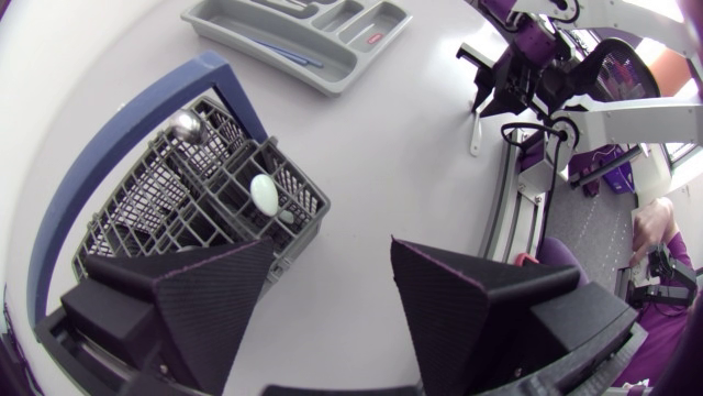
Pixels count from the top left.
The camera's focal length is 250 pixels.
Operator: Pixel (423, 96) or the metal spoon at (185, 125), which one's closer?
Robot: The metal spoon at (185, 125) is closer to the camera.
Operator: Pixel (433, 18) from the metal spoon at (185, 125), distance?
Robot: That's roughly 56.2 cm.
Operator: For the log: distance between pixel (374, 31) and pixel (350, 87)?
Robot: Estimated: 15.7 cm.
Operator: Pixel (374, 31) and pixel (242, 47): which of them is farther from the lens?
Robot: I think pixel (374, 31).
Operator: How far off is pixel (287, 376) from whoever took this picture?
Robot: I'd say 21.3 cm.
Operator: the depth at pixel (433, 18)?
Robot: It's roughly 46.3 cm from the lens.
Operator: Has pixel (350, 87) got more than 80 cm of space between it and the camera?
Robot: No.
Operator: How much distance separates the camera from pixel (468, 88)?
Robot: Pixel (468, 88) sits about 38.9 cm away.
